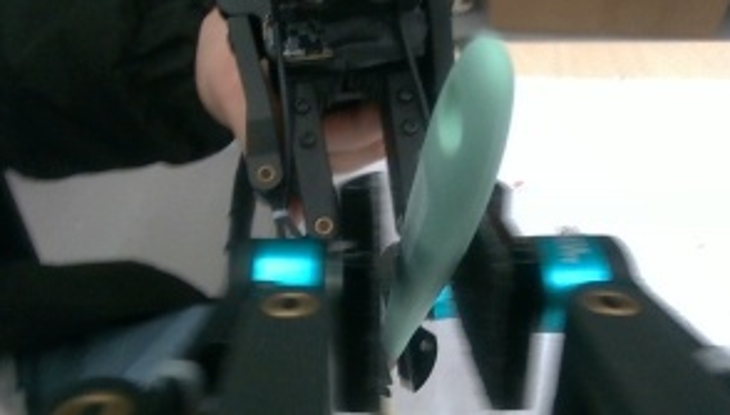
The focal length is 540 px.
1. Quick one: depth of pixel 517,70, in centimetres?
~48.3 centimetres
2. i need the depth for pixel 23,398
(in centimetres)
~32.2 centimetres
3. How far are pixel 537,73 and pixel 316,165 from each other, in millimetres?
~373 millimetres
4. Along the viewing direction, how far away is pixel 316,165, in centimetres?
~16.4 centimetres
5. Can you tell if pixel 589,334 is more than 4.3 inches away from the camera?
nope
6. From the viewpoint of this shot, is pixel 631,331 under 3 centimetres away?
nope
